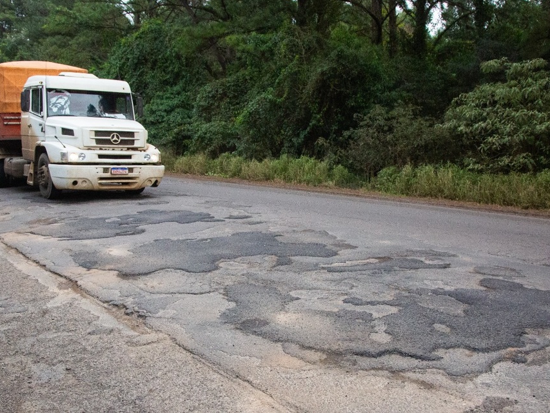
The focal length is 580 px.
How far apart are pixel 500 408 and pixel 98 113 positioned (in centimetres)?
1176

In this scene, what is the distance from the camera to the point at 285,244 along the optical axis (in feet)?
24.5

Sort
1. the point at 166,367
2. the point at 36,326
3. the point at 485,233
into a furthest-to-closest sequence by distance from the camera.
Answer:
the point at 485,233
the point at 36,326
the point at 166,367

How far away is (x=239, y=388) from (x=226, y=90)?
25.4m

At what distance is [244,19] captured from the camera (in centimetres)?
2517

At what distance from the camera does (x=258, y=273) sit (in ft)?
19.9

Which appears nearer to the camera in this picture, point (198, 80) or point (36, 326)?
point (36, 326)

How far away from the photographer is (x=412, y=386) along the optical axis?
3.44 metres

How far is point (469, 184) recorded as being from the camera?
1418 cm

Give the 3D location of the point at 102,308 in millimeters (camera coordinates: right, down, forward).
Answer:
(-1473, 870, 5060)

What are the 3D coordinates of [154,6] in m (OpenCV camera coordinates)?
(-6.91, -11.46, 33.80)

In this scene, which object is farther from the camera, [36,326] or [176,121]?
[176,121]

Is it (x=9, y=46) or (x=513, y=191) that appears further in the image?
(x=9, y=46)

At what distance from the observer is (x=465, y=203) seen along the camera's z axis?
13381mm

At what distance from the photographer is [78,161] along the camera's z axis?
1180cm

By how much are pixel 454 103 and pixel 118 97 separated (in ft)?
35.1

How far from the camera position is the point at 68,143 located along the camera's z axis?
12050 mm

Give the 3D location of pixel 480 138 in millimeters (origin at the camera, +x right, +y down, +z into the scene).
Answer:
(5857, -1944, 16487)

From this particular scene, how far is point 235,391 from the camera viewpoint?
3.40 m

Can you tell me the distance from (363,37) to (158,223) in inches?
878

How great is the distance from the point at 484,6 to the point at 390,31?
4.68m

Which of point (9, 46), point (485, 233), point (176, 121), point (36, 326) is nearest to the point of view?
point (36, 326)

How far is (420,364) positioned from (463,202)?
1044 cm
